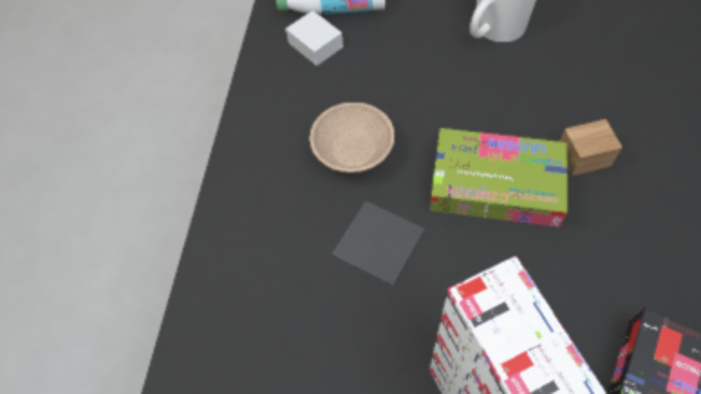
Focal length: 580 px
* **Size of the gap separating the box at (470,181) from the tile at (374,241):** 2.2 cm
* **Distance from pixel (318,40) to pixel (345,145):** 14.6 cm
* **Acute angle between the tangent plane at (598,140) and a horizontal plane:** 0 deg
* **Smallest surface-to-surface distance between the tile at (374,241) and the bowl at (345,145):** 3.2 cm
